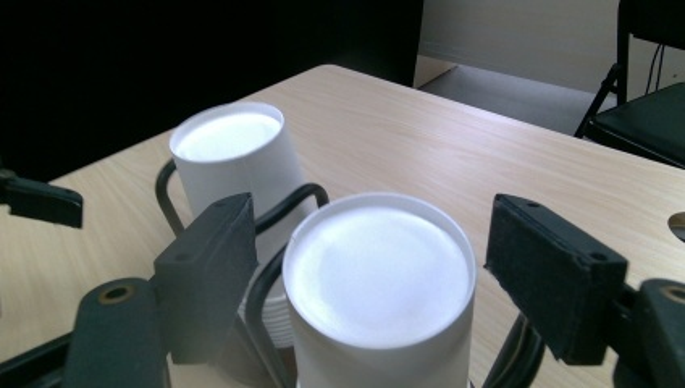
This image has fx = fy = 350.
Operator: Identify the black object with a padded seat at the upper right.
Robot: It is a black chair.
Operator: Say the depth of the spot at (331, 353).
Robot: About 92 millimetres.
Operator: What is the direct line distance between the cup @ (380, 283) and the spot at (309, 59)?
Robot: About 1060 millimetres.
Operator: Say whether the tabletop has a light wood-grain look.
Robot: Yes, it does.
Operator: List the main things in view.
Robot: White paper cups, wire holders, table, black chair, gripper fingers.
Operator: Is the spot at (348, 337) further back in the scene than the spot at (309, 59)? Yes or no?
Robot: No.
